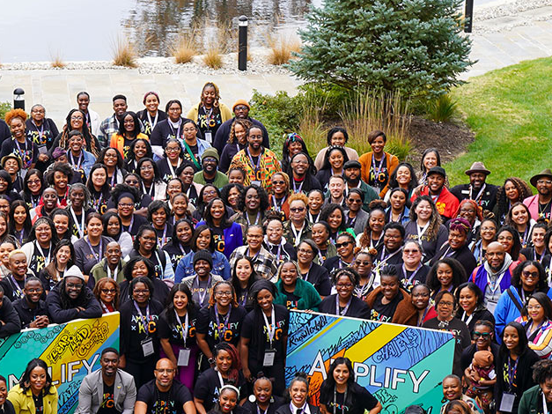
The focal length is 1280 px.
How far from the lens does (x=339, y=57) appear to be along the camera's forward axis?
65.7 feet

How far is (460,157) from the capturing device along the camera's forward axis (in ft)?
63.7

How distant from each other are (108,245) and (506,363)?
395 cm

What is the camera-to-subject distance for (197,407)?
1176cm

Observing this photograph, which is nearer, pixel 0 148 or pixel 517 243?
pixel 517 243

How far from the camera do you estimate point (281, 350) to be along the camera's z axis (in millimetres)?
12077

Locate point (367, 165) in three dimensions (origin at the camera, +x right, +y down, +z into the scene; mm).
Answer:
(1106, -505, 15952)

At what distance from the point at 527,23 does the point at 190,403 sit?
58.4ft

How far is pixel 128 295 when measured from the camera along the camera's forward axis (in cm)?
1199

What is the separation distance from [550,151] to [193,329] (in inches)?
356

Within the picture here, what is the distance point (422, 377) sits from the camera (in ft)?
38.2

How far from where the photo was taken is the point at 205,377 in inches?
463

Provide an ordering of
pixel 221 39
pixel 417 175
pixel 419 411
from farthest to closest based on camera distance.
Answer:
pixel 221 39, pixel 417 175, pixel 419 411

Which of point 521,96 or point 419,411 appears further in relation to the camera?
point 521,96

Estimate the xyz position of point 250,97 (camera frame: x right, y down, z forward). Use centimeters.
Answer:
(-44, -183, 2164)

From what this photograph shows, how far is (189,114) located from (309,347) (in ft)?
28.2

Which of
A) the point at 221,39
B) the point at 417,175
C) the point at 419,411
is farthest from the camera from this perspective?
the point at 221,39

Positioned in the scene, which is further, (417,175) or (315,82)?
(315,82)

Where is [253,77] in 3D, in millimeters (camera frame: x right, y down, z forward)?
(-408, -2307, 23033)

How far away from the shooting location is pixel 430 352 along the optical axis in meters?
11.6

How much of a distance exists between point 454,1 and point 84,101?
7111 mm

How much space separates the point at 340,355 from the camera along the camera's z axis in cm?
1178

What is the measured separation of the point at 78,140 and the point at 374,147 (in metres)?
3.54
